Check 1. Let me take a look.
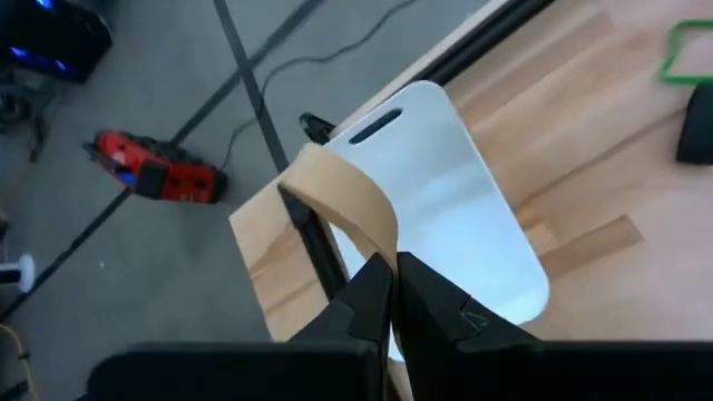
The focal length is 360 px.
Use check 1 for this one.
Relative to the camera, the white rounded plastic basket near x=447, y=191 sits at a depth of 0.34 metres.
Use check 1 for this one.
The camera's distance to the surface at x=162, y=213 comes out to 2.00 metres.
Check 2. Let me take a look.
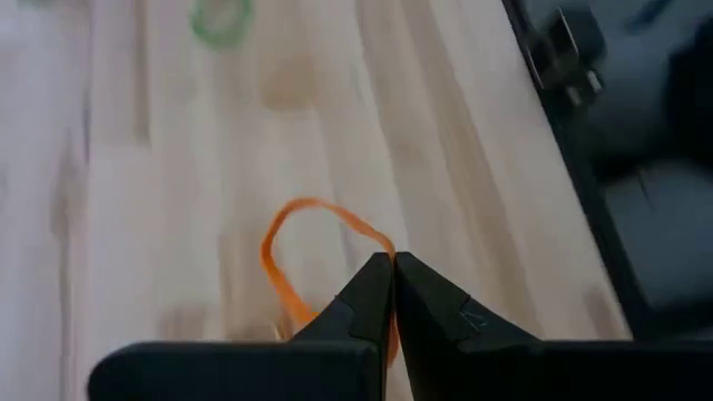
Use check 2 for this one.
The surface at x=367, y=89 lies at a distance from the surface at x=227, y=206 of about 0.14 metres.
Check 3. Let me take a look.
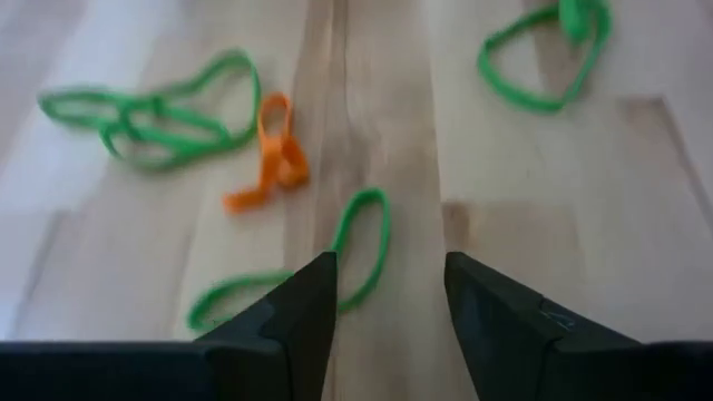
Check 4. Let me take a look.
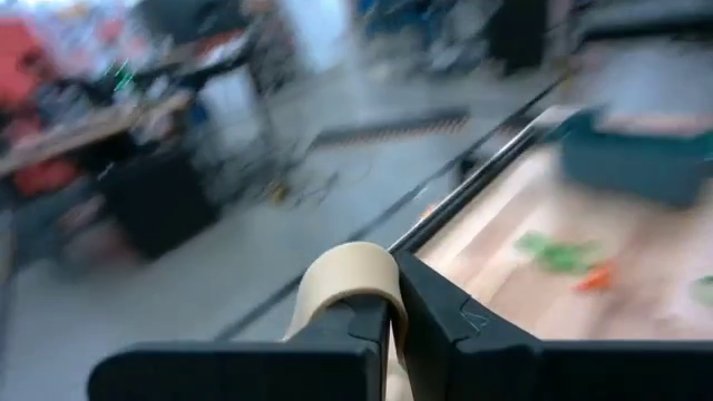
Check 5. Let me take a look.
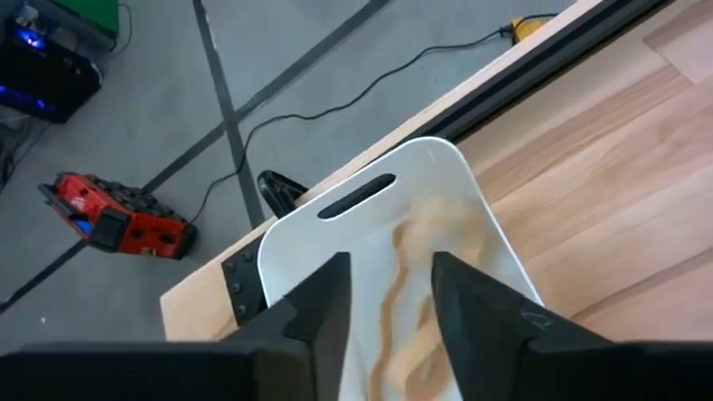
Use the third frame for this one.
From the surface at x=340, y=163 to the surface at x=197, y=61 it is 0.09 metres.
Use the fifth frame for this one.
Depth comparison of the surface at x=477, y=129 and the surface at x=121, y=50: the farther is the surface at x=121, y=50.
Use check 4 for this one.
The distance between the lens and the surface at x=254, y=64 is 3.03 metres.
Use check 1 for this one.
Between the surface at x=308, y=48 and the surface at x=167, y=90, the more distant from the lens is the surface at x=167, y=90.
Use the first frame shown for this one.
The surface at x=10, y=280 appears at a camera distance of 2.96 metres.
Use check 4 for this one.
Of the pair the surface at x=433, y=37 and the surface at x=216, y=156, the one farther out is the surface at x=433, y=37.
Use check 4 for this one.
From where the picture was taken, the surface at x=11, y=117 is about 2.25 metres away.
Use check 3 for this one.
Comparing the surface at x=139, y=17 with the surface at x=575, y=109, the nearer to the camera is the surface at x=575, y=109.
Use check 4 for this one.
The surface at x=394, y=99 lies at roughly 4.14 metres from the camera.
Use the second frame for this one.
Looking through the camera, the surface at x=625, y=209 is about 0.28 metres away.
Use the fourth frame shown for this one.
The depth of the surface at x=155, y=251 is 2.35 metres.
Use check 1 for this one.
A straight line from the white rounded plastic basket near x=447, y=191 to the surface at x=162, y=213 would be 2.04 metres long.
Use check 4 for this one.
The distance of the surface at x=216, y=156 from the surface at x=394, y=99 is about 2.09 metres.
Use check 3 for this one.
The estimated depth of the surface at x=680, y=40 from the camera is 0.15 metres.
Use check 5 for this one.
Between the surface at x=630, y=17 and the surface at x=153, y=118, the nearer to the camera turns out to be the surface at x=630, y=17.
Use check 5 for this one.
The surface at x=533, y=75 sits 0.24 metres from the camera.
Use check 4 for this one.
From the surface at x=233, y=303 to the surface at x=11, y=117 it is 1.92 metres.
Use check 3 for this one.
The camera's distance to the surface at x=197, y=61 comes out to 0.17 metres.
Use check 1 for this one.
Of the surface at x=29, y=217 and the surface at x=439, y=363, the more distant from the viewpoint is the surface at x=29, y=217.
